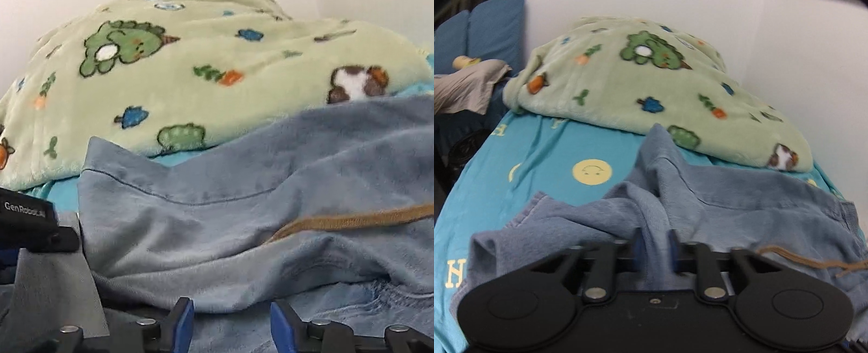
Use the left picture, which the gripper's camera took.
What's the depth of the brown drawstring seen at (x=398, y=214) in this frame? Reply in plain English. The estimated depth of the brown drawstring seen at (x=398, y=214) from the camera is 0.227 m.
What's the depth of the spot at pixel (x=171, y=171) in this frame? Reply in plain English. The estimated depth of the spot at pixel (x=171, y=171) from the camera is 0.400 m.
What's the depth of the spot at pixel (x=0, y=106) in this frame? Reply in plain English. The estimated depth of the spot at pixel (x=0, y=106) from the camera is 0.736 m.
